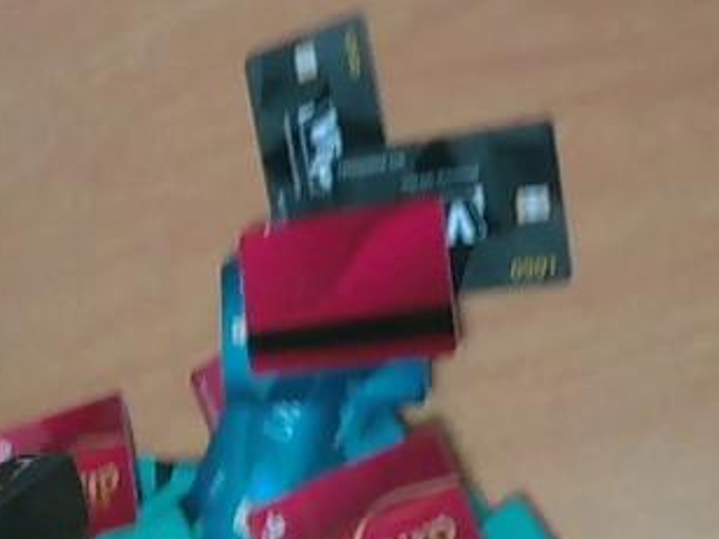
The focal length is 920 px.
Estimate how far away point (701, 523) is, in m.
0.272
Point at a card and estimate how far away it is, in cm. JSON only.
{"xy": [311, 87], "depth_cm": 33.7}
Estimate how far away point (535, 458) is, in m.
0.295
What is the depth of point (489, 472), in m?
0.300
